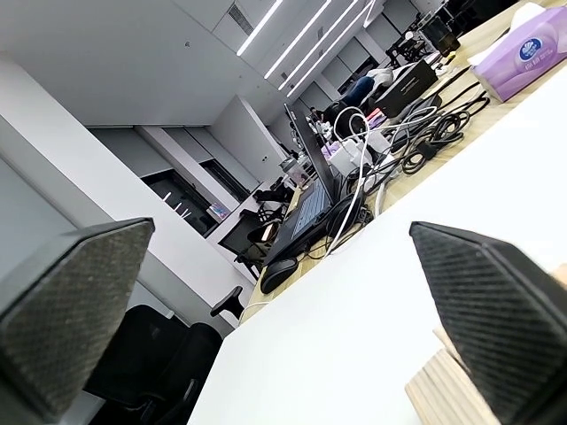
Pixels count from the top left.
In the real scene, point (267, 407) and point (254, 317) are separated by 275 mm, point to point.
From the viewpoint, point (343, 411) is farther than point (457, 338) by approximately 157 mm.
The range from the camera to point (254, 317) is 583 mm.
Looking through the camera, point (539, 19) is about 377 mm away.
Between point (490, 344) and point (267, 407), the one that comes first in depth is point (490, 344).
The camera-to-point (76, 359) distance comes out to 58 mm.
